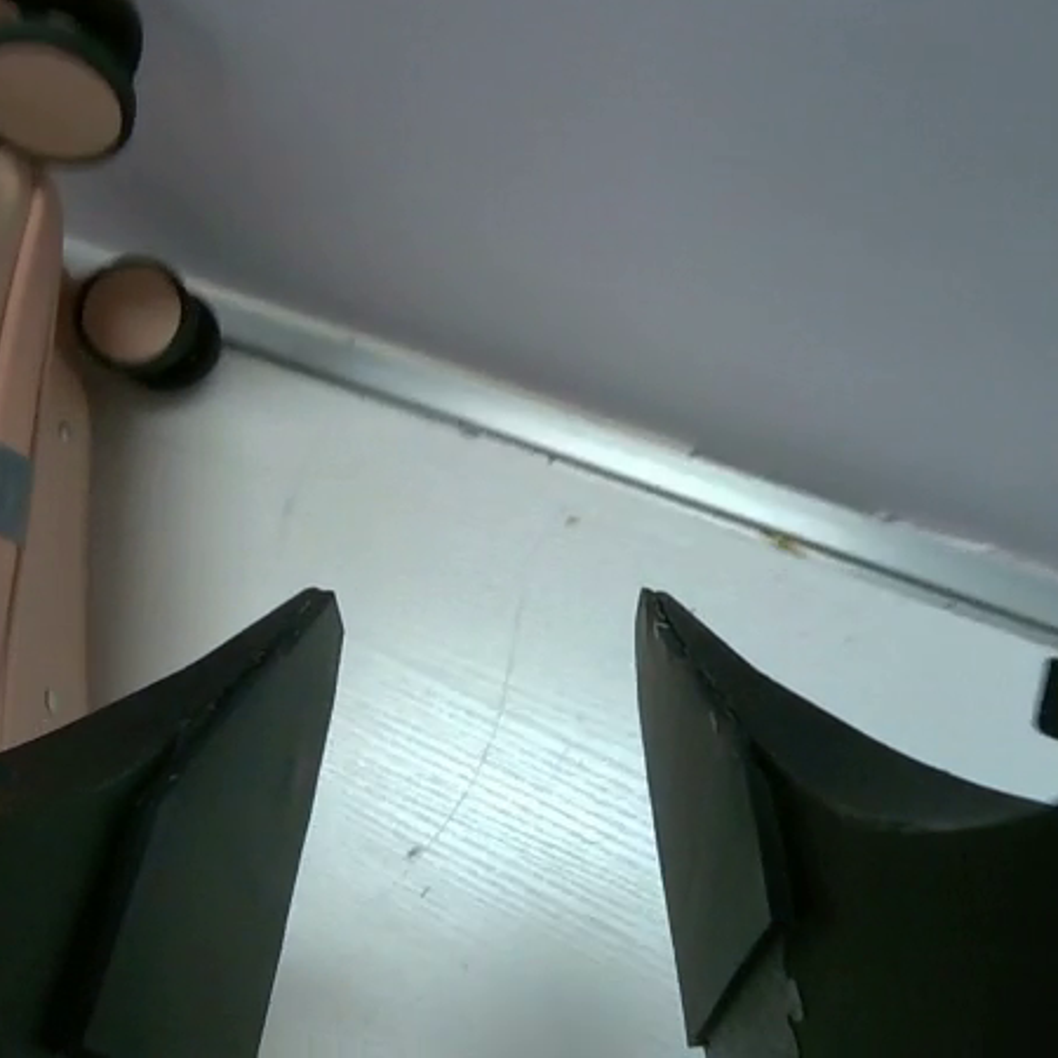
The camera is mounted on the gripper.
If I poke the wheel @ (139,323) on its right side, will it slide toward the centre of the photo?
no
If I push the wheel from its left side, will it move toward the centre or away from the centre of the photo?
toward the centre
